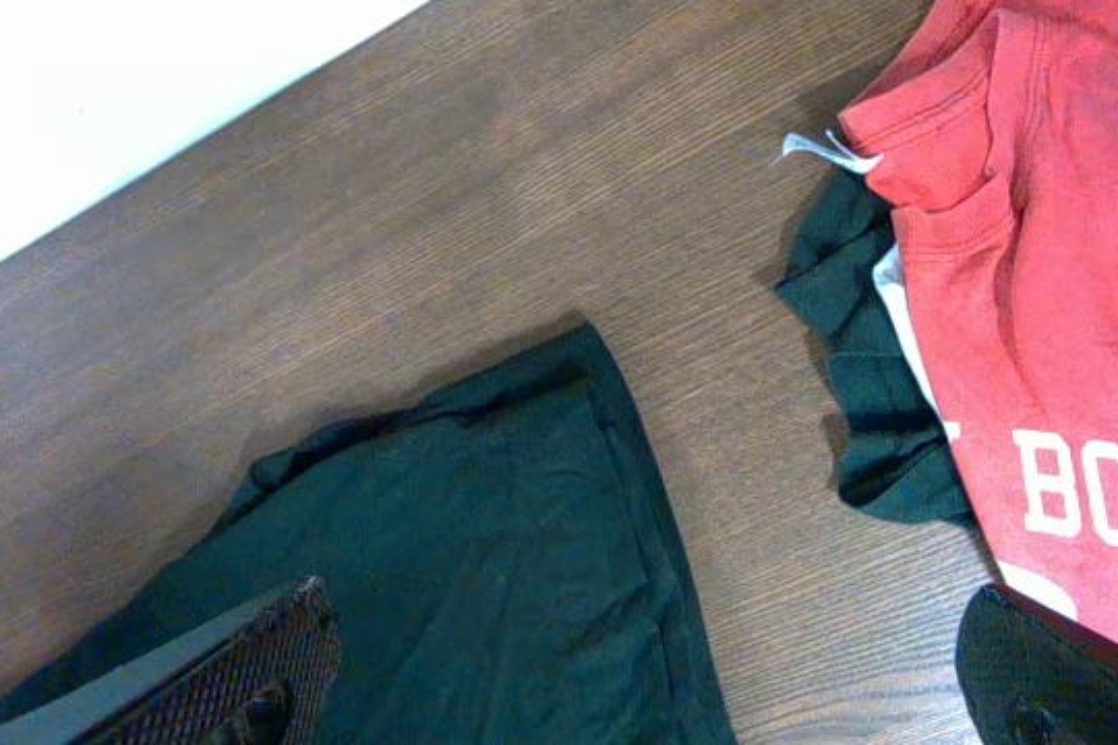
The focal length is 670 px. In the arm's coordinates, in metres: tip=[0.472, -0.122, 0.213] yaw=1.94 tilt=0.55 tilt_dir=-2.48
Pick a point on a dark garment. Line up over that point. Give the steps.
Dark garment: at (897, 466)
Spot straight below the gripper: (732, 494)
Error right in the image: about 0.072 m
Error up in the image: about 0.014 m
Image right, in the arm's axes = (cos(yaw), sin(yaw)) = (cos(1.94), sin(1.94)) = (-0.361, 0.933)
Image up, in the arm's axes = (-sin(yaw), cos(yaw)) = (-0.933, -0.361)
Move = error right * image right + error up * image up = 0.072 * (-0.361, 0.933) + 0.014 * (-0.933, -0.361) = (-0.039, 0.062) m
Goal = tip + move = (0.472, -0.122) + (-0.039, 0.062) = (0.433, -0.060) m
Length of the move = sqrt((-0.039)^2 + 0.062^2) = 0.073 m
Lined up before the move (within 0.02 m)? 0.073 >= 0.02, so no
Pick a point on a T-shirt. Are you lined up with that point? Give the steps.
T-shirt: at (1092, 174)
Spot straight below the gripper: (732, 494)
Error right in the image: about 0.147 m
Error up in the image: about 0.132 m
Image right, in the arm's axes = (cos(yaw), sin(yaw)) = (cos(1.94), sin(1.94)) = (-0.361, 0.933)
Image up, in the arm's axes = (-sin(yaw), cos(yaw)) = (-0.933, -0.361)
Move = error right * image right + error up * image up = 0.147 * (-0.361, 0.933) + 0.132 * (-0.933, -0.361) = (-0.176, 0.089) m
Goal = tip + move = (0.472, -0.122) + (-0.176, 0.089) = (0.296, -0.033) m
Length of the move = sqrt((-0.176)^2 + 0.089^2) = 0.197 m
Lined up (within 0.02 m)? 0.197 >= 0.02, so no
